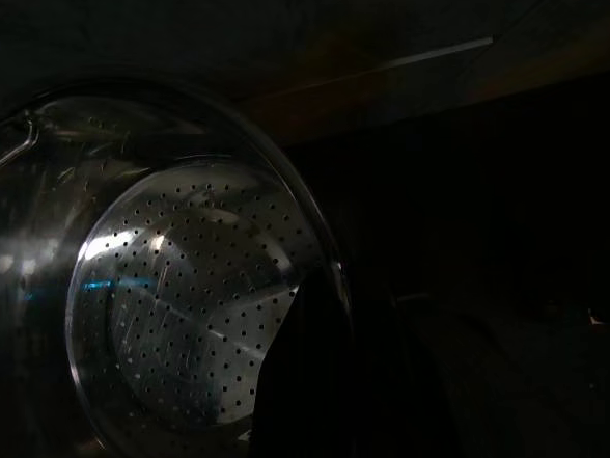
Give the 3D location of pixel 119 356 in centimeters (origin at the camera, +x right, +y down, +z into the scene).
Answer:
(-8.6, 5.9, 19.5)

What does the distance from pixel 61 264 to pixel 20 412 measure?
64mm

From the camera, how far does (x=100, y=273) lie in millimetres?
195

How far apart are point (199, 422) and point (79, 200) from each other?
110 mm

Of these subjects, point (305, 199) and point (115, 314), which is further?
point (115, 314)

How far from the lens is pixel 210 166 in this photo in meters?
0.183

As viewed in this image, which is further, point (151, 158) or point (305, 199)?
point (151, 158)

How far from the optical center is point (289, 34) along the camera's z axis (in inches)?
10.14

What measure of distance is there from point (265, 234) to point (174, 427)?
9.3cm

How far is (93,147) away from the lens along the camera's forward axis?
17.1 cm

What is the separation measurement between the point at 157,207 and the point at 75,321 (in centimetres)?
6.7

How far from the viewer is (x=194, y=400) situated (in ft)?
0.591

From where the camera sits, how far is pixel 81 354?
0.196 metres

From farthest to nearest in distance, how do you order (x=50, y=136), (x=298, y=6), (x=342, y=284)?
(x=298, y=6) → (x=50, y=136) → (x=342, y=284)

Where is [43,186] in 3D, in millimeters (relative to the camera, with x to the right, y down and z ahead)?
(-110, -18, 176)

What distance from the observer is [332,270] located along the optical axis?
0.089m

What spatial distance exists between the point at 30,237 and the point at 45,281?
2.1 centimetres

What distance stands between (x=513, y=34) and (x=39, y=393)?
0.436 metres

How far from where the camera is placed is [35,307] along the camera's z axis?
0.187 meters

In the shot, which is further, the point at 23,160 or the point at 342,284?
the point at 23,160

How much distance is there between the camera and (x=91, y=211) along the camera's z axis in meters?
0.192

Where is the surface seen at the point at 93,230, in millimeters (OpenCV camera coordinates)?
(-98, 0, 195)

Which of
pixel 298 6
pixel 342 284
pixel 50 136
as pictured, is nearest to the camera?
pixel 342 284
